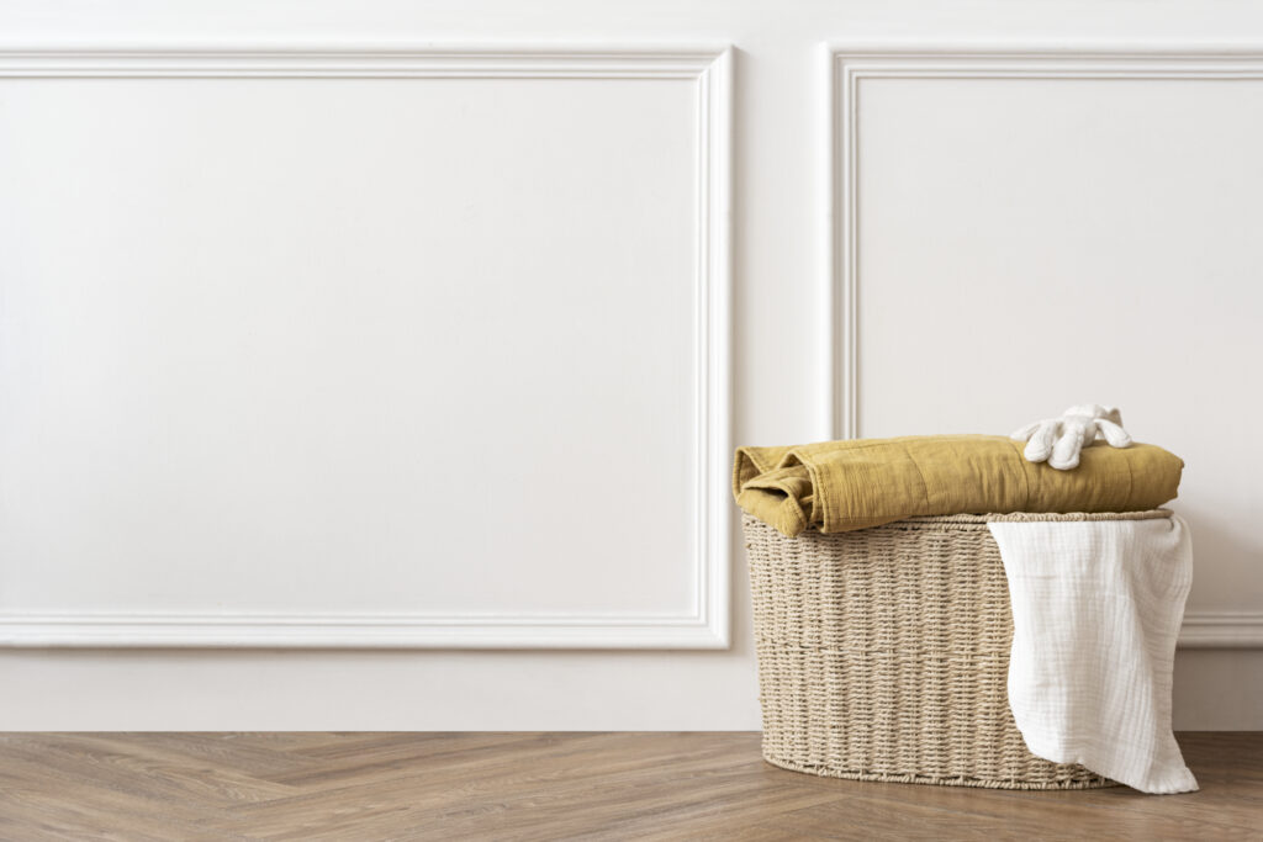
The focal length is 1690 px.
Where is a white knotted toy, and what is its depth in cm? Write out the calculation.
Pixel: (1072, 434)
Opposite edges: (1026, 448), (1121, 421)
Size in the image = √((1121 − 1026)² + (448 − 421)²) = 99 px
Actual size ≈ 12.4 cm
Depth = focal length × actual size ÷ size in the image = 1690 × 12.4 ÷ 99 = 211.7 cm
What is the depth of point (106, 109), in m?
2.458
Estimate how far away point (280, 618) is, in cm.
242.0
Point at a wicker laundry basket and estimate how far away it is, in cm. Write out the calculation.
Pixel: (896, 653)
Opposite edges: (748, 547), (1097, 787)
Size in the image = √((1097 − 748)² + (787 − 547)²) = 424 px
Actual size ≈ 52.6 cm
Depth = focal length × actual size ÷ size in the image = 1690 × 52.6 ÷ 424 = 209.7 cm
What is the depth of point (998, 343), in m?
2.453
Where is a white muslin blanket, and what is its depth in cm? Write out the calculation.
Pixel: (1099, 642)
Opposite edges: (1082, 522), (1119, 782)
Size in the image = √((1119 − 1082)² + (782 − 522)²) = 263 px
Actual size ≈ 31.4 cm
Depth = focal length × actual size ÷ size in the image = 1690 × 31.4 ÷ 263 = 201.8 cm
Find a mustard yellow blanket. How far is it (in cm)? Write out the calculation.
Pixel: (937, 481)
Opposite edges: (733, 485), (1179, 470)
Size in the image = √((1179 − 733)² + (485 − 470)²) = 446 px
Actual size ≈ 54.8 cm
Depth = focal length × actual size ÷ size in the image = 1690 × 54.8 ÷ 446 = 207.7 cm
